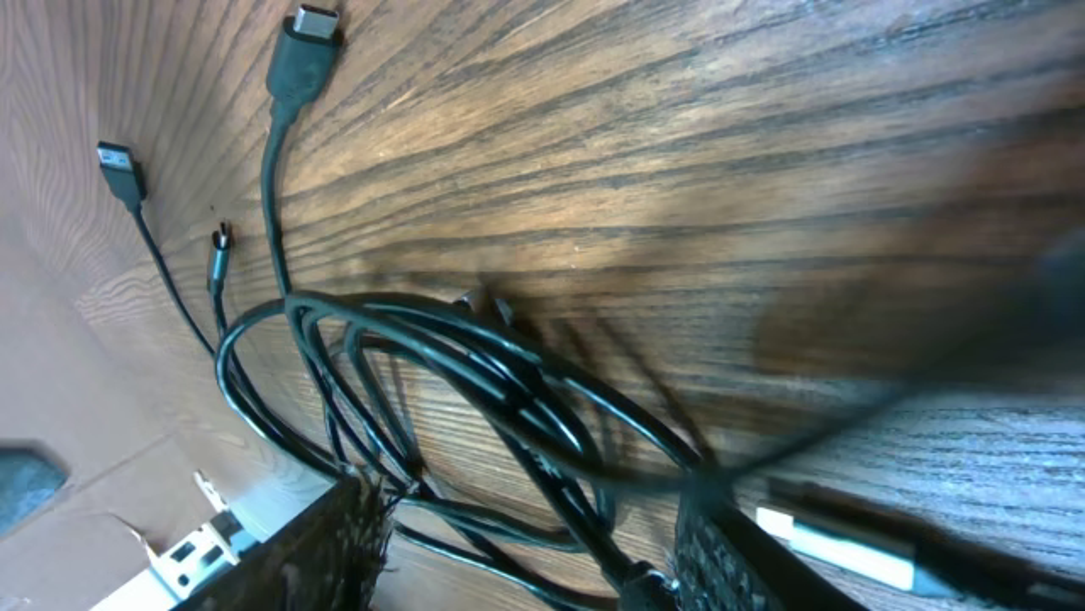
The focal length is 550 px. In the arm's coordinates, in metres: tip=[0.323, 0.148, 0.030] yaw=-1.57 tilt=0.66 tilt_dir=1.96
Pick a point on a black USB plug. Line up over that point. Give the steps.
Black USB plug: pixel (311, 41)
Spot straight below the gripper: (646, 371)
Offset right in the image ~ -0.090 m
Offset up in the image ~ 0.056 m
Image right, in the arm's axes = (cos(yaw), sin(yaw)) = (cos(-1.57), sin(-1.57)) = (0.001, -1.000)
Image up, in the arm's axes = (-sin(yaw), cos(yaw)) = (1.000, 0.001)
Move = offset right * image right + offset up * image up = -0.090 * (0.001, -1.000) + 0.056 * (1.000, 0.001) = (0.056, 0.090) m
Goal = tip + move = (0.323, 0.148) + (0.056, 0.090) = (0.379, 0.238) m
Length of the move = sqrt(0.056**2 + 0.090**2) = 0.106 m
Already lined up (within 0.02 m)? 0.106 >= 0.02, so no
